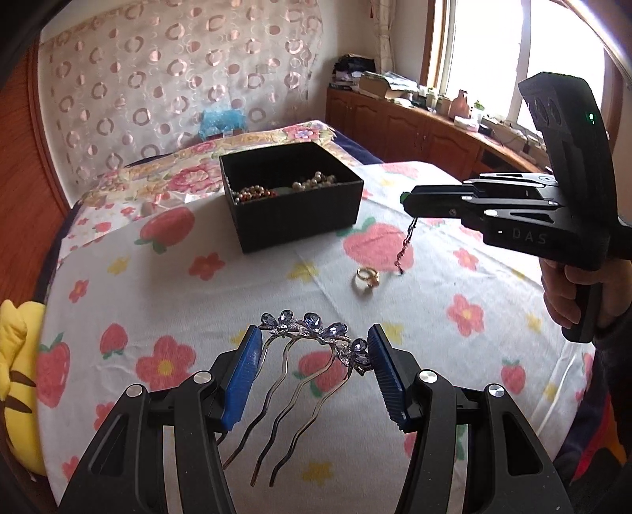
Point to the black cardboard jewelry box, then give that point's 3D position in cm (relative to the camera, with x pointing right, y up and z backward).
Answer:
[292,222], at (-2.1, 4.4, -22.4)

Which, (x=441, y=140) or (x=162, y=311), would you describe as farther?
(x=441, y=140)

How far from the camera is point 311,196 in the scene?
0.691 ft

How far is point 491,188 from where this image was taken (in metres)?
0.14

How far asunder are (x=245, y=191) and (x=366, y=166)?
211 mm

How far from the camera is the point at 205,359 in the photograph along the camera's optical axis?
0.509 feet

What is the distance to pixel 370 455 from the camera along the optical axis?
0.12 meters

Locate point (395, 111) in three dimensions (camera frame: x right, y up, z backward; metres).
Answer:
(0.536, 1.064, -1.329)

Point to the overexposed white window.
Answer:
(486, 59)

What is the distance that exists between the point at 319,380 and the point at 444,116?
1799mm

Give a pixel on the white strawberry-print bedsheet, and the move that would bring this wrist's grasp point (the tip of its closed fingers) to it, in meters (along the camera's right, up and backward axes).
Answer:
(237, 285), offset (-0.067, 0.021, -0.072)

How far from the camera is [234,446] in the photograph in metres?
0.12

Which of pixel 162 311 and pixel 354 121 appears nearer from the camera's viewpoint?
pixel 162 311

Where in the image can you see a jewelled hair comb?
(312, 336)

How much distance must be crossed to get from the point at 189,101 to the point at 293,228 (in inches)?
76.14

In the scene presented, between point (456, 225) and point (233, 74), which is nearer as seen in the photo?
point (456, 225)

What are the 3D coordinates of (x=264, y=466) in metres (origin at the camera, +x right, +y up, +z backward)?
(-0.031, -0.120, -0.110)

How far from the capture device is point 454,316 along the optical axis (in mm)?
190

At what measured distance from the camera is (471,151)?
99.9 centimetres

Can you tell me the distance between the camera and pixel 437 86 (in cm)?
137.4

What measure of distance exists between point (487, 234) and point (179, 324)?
221mm
